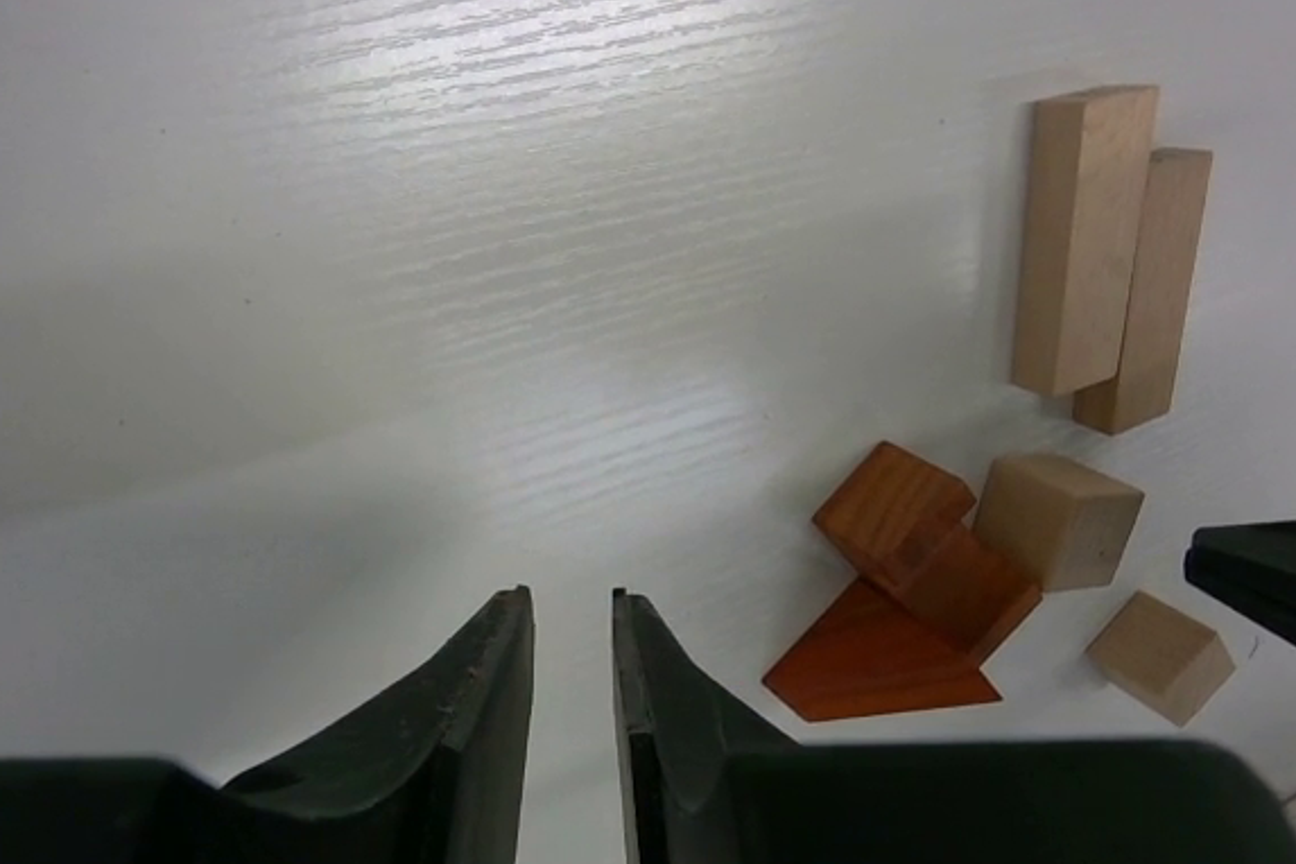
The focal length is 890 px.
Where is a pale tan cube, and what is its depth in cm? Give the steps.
Position in the image: (1055, 516)
Opposite edges: (1032, 575), (1076, 464)
Size in pixels = sqrt((1076 - 1032)^2 + (575 - 464)^2) = 119 px
Physical size ≈ 3.5 cm
Distance from the camera = focal length * physical size / size in pixels = 890 * 3.5 / 119 = 26.2 cm
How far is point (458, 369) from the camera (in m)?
0.181
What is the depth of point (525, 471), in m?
0.196
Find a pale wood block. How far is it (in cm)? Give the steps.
Position in the image: (1093, 132)
Opposite edges: (1070, 392), (1097, 88)
Size in pixels = sqrt((1097 - 1070)^2 + (392 - 88)^2) = 305 px
Physical size ≈ 7.6 cm
Distance from the camera = focal length * physical size / size in pixels = 890 * 7.6 / 305 = 22.2 cm
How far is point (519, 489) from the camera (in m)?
0.198
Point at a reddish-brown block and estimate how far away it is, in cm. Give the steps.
Position in the image: (899, 510)
Opposite edges: (853, 561), (930, 466)
Size in pixels = sqrt((930 - 853)^2 + (561 - 466)^2) = 122 px
Physical size ≈ 3.1 cm
Distance from the camera = focal length * physical size / size in pixels = 890 * 3.1 / 122 = 22.6 cm
